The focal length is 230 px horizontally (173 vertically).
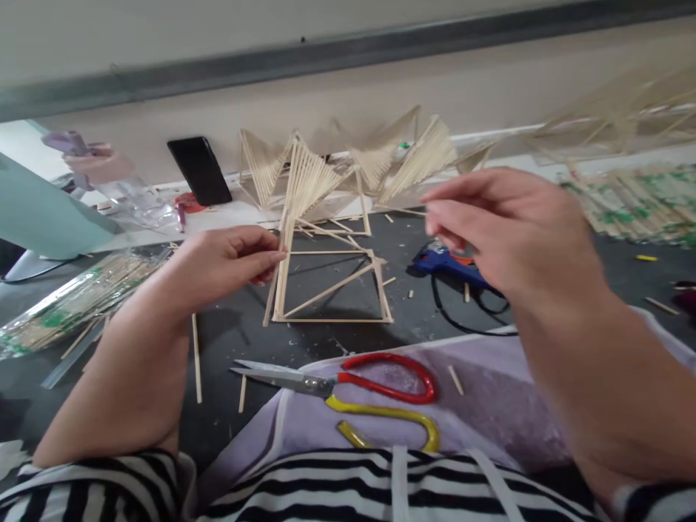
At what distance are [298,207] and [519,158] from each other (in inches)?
21.15

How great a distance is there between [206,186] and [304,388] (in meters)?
0.52

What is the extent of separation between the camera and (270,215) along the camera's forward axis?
46.1 cm

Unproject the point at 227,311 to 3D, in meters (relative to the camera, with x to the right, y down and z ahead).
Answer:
(-0.185, 0.103, 0.331)

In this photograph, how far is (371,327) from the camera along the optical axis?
0.33 meters

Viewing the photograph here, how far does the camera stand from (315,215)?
48.1 cm

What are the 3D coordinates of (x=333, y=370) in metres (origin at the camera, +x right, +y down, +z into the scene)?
(-0.019, 0.172, 0.277)

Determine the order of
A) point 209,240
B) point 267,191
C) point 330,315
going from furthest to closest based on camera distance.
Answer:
point 267,191
point 330,315
point 209,240

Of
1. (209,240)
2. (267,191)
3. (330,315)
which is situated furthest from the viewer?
(267,191)

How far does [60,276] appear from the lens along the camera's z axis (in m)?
0.35

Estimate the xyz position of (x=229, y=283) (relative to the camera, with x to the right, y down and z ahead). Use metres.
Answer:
(-0.090, 0.022, 0.165)

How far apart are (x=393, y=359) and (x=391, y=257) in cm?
20.3

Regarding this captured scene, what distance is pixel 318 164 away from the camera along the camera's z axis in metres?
0.40

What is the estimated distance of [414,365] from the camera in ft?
0.96

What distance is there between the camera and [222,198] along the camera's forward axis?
487mm

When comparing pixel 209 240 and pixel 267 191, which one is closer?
pixel 209 240

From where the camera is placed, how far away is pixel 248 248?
199 mm

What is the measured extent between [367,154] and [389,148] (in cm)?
4.5

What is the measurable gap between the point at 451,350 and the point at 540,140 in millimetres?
669

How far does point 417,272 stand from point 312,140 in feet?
1.39

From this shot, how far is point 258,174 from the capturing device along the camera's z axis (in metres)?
0.45
